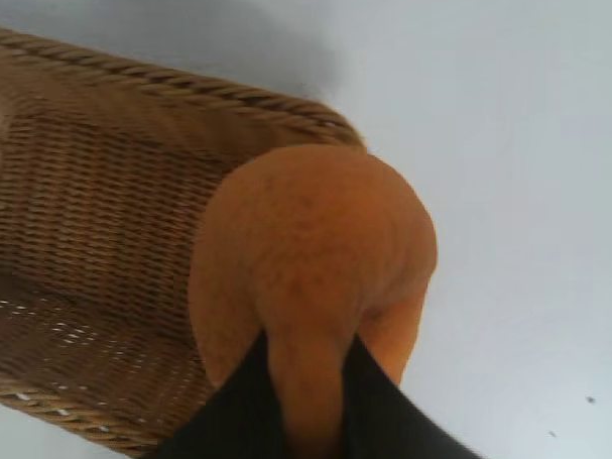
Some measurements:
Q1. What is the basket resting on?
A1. The basket is on a pale, whitish surface.

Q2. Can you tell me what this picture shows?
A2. A brown woven basket sits on a pale surface, with a rounded orange shape and some dark parts in front of it, close to the camera.

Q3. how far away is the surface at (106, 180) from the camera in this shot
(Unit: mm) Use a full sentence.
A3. Relative to the camera, the surface at (106, 180) sits at a depth of 335 mm.

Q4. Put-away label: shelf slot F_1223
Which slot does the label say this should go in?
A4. It should go in slot F_1223.

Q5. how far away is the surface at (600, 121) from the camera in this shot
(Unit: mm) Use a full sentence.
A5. The surface at (600, 121) has a depth from the camera of 305 mm.

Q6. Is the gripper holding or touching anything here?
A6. There's a rounded orange shape right where the gripper would be, but I can't tell whether it's being held or is part of the gripper.

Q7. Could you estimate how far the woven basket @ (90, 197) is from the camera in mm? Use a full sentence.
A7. The distance between the lens and the woven basket @ (90, 197) is 337 mm.

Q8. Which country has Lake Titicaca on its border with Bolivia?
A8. Peru shares Lake Titicaca with Bolivia.

